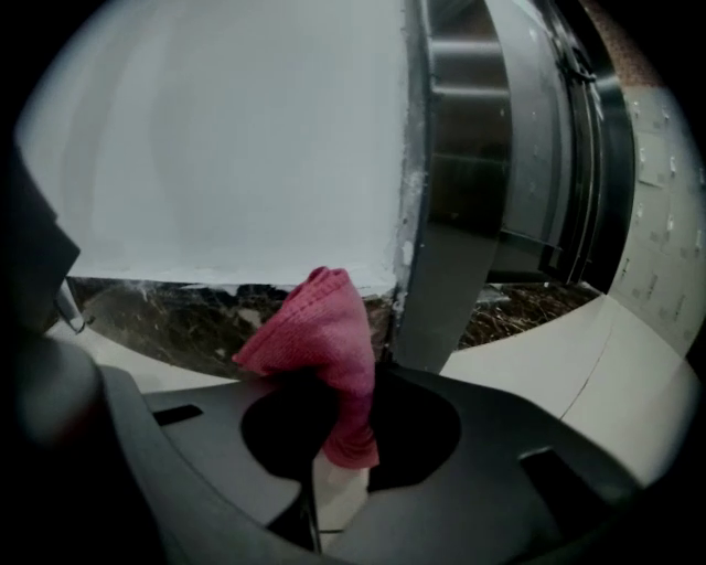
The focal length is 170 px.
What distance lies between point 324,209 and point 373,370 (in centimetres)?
9.8

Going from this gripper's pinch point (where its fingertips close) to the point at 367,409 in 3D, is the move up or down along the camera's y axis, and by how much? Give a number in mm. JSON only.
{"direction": "down", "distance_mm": 26}

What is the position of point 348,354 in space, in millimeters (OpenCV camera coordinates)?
(-2, 39, 77)

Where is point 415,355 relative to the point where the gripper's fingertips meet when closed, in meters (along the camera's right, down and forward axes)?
(0.058, 0.013, 0.015)

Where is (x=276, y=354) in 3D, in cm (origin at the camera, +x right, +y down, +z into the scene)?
(-3.8, 3.9, 7.2)

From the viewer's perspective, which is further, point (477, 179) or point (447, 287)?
point (447, 287)

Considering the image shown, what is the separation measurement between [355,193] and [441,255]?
0.062 metres

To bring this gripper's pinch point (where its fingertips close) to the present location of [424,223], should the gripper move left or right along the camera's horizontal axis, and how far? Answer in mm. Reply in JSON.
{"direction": "right", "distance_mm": 44}

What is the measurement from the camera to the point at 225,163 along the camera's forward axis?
0.076 m

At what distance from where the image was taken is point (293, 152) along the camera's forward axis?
8.0 centimetres

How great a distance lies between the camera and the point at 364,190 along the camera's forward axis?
0.305 ft

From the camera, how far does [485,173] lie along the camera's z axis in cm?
7.0

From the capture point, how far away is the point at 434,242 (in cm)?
8.4

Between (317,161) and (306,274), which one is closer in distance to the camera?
(317,161)

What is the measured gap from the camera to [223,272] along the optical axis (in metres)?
0.103

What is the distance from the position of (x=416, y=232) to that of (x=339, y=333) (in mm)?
66

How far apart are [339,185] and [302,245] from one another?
0.043m

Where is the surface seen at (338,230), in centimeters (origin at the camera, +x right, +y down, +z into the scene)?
(-0.9, -2.8, 10.2)

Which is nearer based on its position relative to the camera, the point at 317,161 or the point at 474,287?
the point at 317,161

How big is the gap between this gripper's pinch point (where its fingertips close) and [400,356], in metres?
0.048

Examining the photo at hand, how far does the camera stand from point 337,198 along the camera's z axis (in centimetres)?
9.3

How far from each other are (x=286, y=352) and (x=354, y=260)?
69mm

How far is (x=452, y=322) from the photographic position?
0.115m

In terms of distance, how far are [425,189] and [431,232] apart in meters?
0.022

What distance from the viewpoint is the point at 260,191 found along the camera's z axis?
0.285 feet
